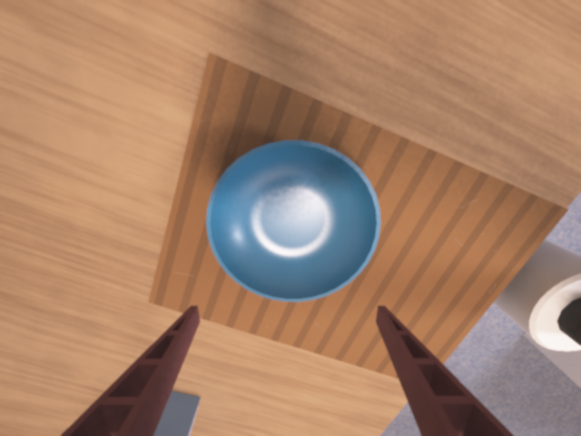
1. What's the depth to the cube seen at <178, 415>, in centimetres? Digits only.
27.7
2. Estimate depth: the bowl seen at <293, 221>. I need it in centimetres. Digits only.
21.9
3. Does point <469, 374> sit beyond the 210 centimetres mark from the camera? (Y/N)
N
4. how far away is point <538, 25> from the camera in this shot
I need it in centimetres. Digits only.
17.4
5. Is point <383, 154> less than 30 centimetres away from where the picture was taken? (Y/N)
Y
